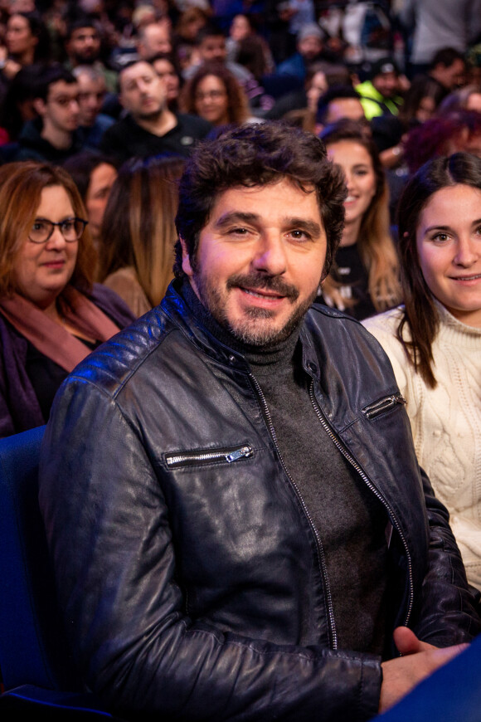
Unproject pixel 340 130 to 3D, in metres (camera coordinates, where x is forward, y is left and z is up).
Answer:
(3.82, -0.48, 1.11)

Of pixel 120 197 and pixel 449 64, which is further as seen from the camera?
pixel 449 64

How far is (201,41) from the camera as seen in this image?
817 centimetres

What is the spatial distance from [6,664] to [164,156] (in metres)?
2.37

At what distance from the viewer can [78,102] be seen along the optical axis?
6074 millimetres

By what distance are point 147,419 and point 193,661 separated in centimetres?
41

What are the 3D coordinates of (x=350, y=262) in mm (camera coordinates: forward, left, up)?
(3582, -498, 446)

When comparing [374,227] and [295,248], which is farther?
[374,227]

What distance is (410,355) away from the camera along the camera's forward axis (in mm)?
2107

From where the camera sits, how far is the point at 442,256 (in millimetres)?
2119

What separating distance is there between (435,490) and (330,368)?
0.56 m

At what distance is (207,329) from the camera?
1540mm

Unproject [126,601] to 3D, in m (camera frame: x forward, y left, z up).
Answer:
(1.27, 0.18, -0.39)

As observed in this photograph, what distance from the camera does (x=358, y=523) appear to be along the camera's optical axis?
158 centimetres

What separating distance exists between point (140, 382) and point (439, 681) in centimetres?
95

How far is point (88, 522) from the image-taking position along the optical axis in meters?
1.29

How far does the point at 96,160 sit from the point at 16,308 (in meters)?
1.77

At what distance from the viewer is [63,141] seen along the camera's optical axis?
543cm

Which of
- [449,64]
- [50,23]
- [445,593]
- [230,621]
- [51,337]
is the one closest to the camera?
[230,621]

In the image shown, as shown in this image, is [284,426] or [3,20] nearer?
[284,426]

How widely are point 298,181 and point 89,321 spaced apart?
4.53ft

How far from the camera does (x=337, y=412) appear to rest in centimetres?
163

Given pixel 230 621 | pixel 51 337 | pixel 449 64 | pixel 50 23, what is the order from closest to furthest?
pixel 230 621 → pixel 51 337 → pixel 449 64 → pixel 50 23
